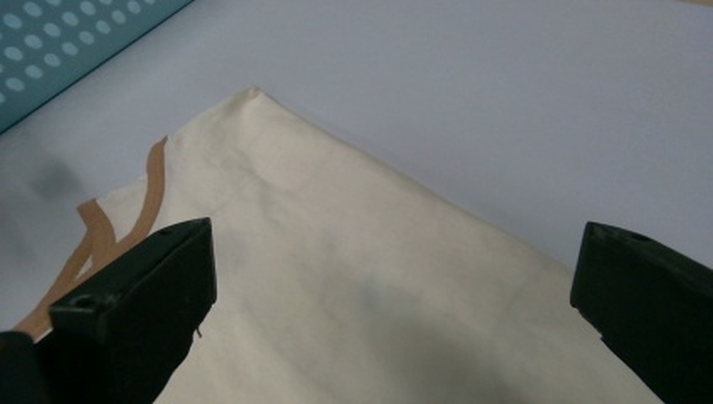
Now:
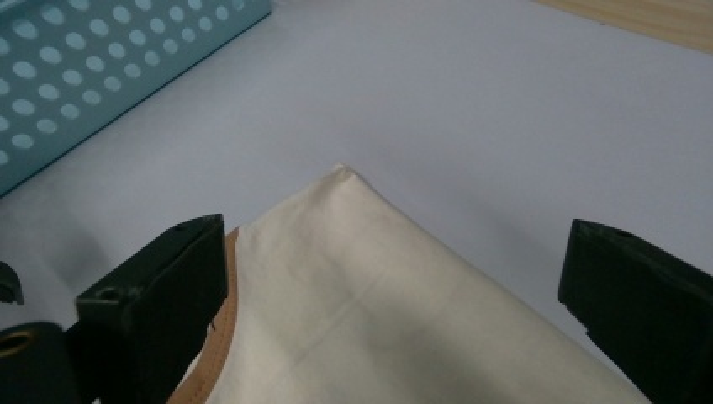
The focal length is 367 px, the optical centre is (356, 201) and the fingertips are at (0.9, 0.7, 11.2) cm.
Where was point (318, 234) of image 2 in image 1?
[231, 135]
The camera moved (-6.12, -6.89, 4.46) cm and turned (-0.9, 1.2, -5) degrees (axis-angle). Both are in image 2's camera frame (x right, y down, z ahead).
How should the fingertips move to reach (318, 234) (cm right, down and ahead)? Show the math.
Match in image 1: (231, 135)
Lens distortion: small
Without the rotation = (231, 135) rotated by (0.9, -1.2, 5) degrees = (229, 117)
Shift in y = 117 - 234 = -117 px
Pixels from centre = 117 - 201 = -84 px
Depth = (focal length × move down - pixels from centre × move ahead) / shift = (367 × (-6.89) - (-84) × 4.46) / (-117) = (-2528.63 - (-374.64)) / (-117) = -2153.99 / (-117) = 18.4 cm
Right of the camera = (x - centre x) × depth / focal length = (318 - 356) × 18.4 / 367 = -1.9 cm
Down from the camera = (y - centre y) × depth / focal length = (234 - 201) × 18.4 / 367 = 1.7 cm
From the fingertips = (right, down, depth) - fingertips = (-1.9, 1.7, 18.4) - (0.9, 0.7, 11.2) = (-2.8, 1.0, 7.2) cm
Between the fingers? no
